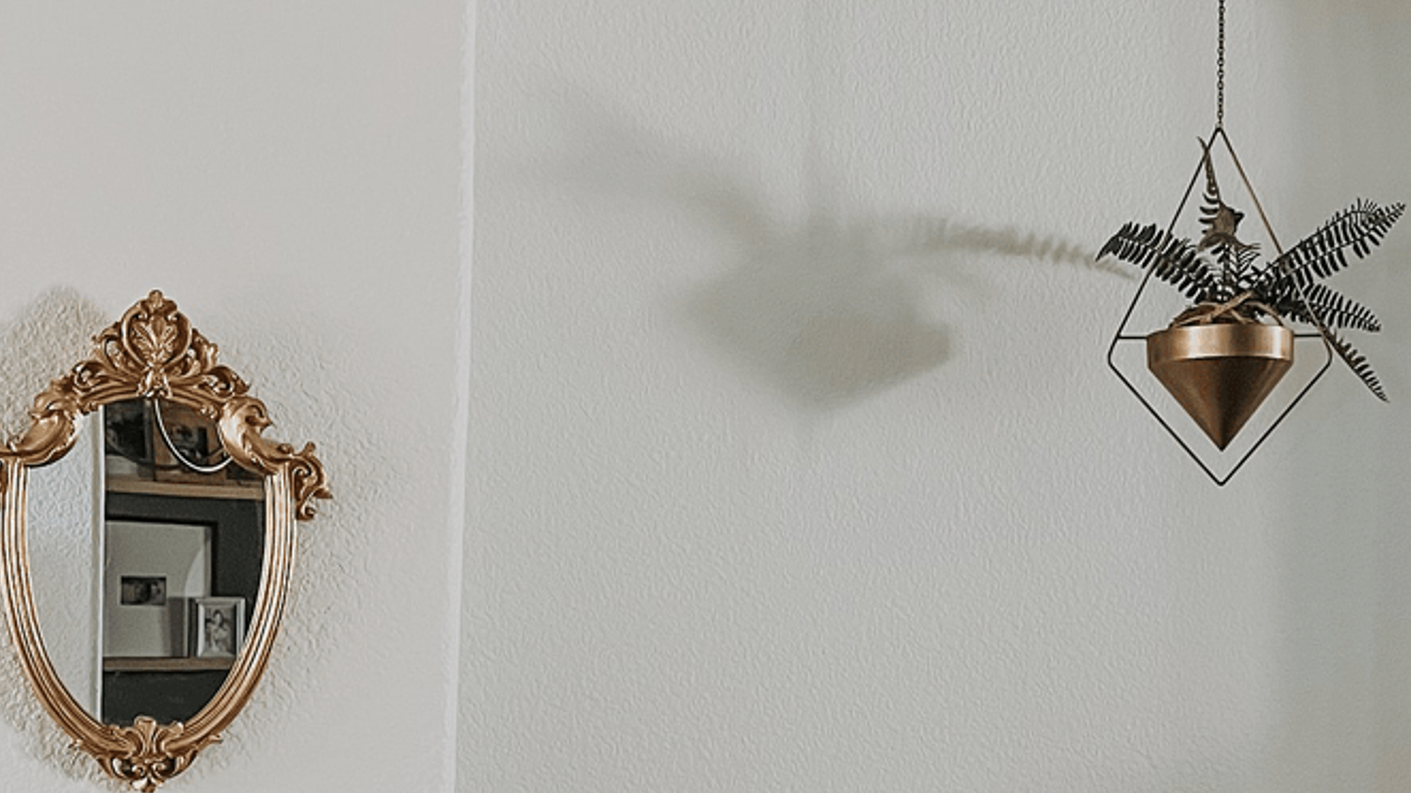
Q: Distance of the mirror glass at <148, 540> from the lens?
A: It's about 177.2 centimeters away.
